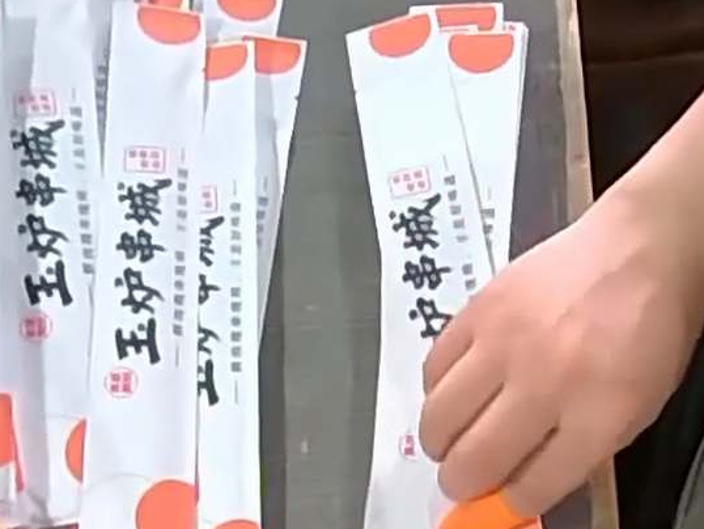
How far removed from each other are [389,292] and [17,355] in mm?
157

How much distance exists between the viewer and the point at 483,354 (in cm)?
31.6

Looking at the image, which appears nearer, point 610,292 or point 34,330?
point 610,292

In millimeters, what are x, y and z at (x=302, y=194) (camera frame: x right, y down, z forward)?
(-23, -34, 452)

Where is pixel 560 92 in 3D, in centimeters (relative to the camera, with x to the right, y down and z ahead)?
(10.4, -8.6, 45.6)

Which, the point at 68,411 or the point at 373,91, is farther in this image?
the point at 373,91

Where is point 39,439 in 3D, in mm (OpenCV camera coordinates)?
(-127, 72, 387)

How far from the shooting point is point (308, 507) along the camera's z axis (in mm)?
393

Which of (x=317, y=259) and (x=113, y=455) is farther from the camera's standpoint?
(x=317, y=259)

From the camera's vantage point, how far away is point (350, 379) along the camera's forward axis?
0.418 metres

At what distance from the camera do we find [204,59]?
0.467 metres

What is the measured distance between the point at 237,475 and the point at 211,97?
0.185 metres

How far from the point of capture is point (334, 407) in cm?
41.1

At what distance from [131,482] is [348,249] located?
0.472 feet

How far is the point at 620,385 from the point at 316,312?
0.170m

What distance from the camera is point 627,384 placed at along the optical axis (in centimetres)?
30.1

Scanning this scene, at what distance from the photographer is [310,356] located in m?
0.423

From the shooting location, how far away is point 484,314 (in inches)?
12.74

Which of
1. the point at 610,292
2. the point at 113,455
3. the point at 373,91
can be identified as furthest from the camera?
the point at 373,91

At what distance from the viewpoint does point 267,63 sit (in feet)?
1.563

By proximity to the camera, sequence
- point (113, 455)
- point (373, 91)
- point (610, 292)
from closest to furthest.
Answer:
1. point (610, 292)
2. point (113, 455)
3. point (373, 91)

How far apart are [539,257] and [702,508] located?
125mm

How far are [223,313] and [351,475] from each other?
93 millimetres
